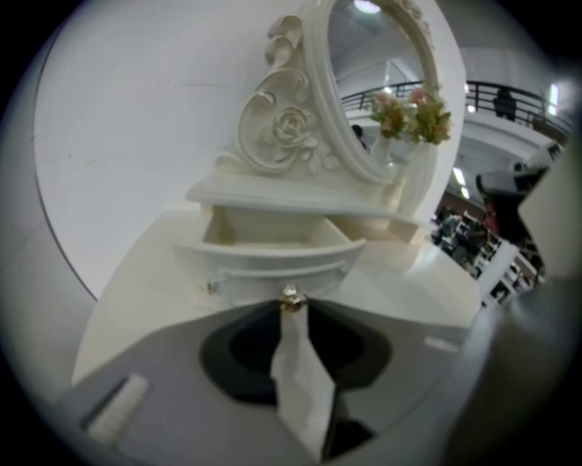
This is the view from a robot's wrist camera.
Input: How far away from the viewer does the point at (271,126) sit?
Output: Approximately 192 mm.
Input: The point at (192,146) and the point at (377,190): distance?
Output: Approximately 463 mm.
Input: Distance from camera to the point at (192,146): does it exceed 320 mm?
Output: No.
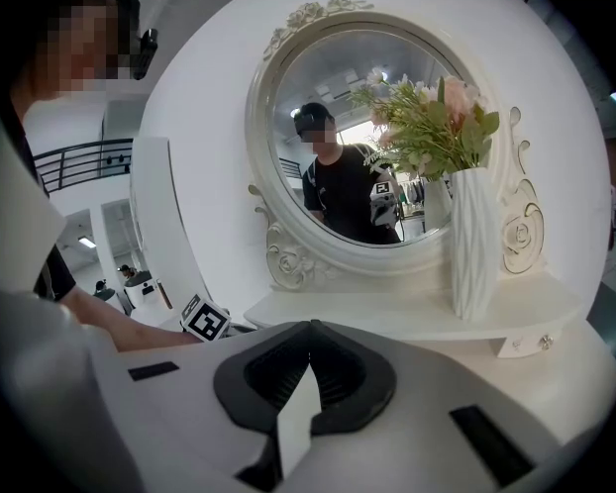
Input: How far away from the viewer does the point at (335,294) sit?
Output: Approximately 350 mm.
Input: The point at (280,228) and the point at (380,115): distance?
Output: Approximately 297 mm.
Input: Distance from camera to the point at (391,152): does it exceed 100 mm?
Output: Yes.
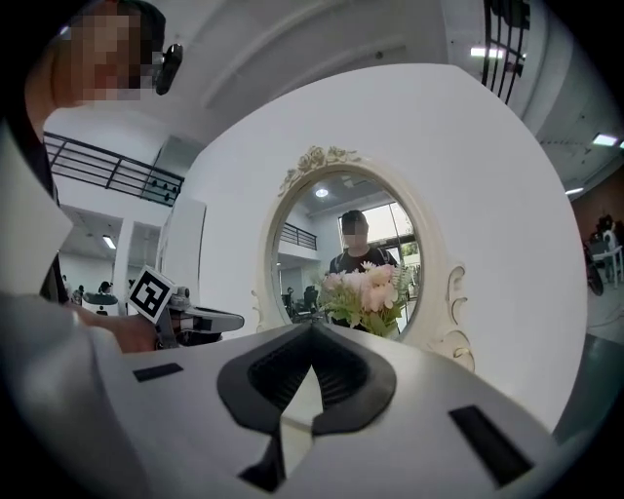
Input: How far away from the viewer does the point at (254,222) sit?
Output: Approximately 614 mm.
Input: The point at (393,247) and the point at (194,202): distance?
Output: Approximately 1381 mm.
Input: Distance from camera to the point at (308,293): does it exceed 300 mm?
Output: Yes.
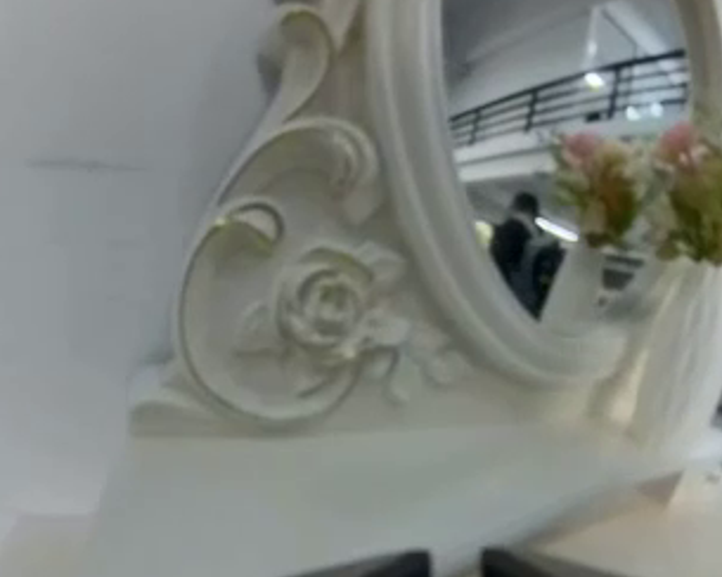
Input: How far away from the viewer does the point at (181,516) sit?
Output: Approximately 149 mm.
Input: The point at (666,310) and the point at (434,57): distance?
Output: Approximately 333 mm.
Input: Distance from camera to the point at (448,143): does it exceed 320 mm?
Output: No.
